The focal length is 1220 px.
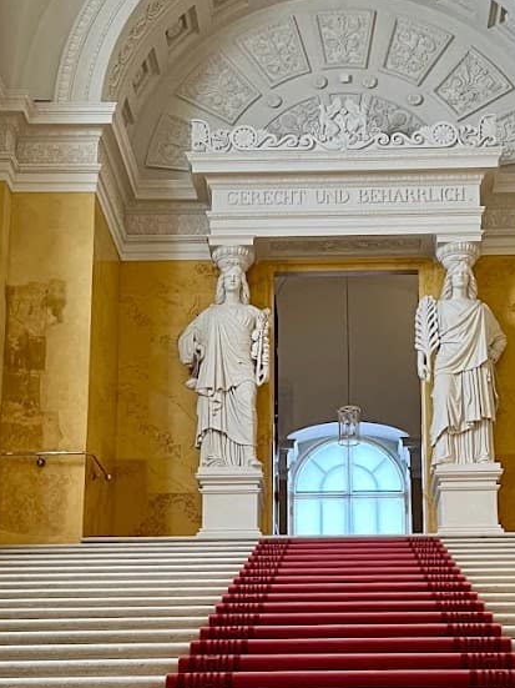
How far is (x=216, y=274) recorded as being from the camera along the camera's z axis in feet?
43.7

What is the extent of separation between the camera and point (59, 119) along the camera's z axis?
12077 mm

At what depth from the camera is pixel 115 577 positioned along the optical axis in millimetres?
7845

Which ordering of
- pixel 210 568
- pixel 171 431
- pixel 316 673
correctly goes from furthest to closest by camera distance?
1. pixel 171 431
2. pixel 210 568
3. pixel 316 673

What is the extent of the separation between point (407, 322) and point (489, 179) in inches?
217

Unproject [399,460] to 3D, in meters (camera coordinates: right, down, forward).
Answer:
(2.31, 1.88, 19.69)

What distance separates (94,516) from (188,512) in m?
1.22

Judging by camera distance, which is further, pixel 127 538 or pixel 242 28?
pixel 242 28

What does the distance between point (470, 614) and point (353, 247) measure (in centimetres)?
722

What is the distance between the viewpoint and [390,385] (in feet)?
63.1

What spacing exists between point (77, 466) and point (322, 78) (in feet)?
18.0

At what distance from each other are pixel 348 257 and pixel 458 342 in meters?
1.86

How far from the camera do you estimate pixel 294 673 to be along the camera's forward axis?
506cm

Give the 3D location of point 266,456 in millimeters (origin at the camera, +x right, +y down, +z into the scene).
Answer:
(88, 1144, 12426)

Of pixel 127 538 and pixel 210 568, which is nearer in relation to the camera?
pixel 210 568

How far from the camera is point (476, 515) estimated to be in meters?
11.3

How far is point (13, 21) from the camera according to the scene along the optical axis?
12215 mm

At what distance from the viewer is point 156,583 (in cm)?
748

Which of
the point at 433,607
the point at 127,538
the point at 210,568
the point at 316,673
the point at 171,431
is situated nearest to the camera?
the point at 316,673

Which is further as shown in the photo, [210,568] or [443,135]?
[443,135]

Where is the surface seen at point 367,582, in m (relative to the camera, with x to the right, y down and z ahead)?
(0.66, 1.45, 7.30)

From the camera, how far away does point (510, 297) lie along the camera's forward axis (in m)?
13.0

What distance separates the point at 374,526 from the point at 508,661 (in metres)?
14.2
